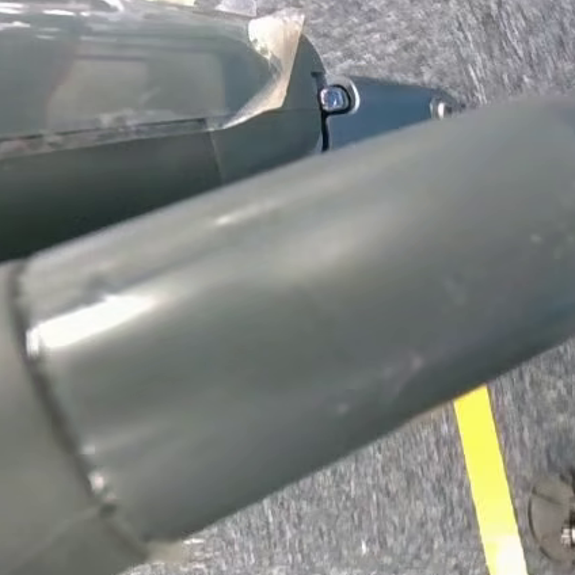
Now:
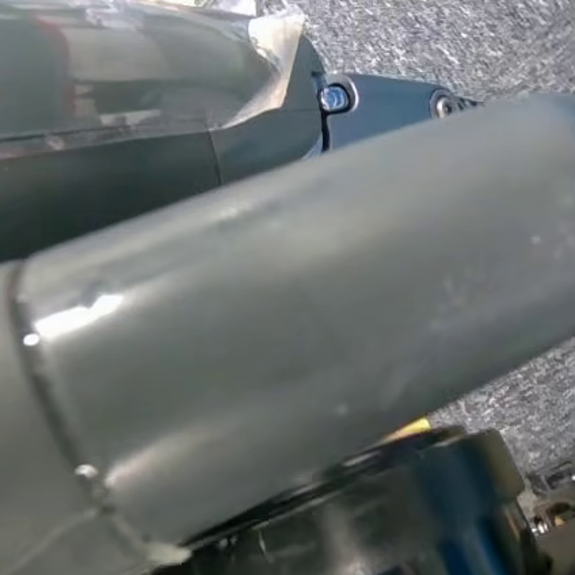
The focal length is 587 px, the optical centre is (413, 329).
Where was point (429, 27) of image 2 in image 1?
out of view
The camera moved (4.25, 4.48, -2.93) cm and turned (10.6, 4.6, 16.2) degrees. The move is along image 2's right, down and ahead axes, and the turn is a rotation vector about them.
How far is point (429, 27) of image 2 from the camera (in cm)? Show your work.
Same point in image 1: out of view, so can't triangulate
Depth ≈ 63.4 cm
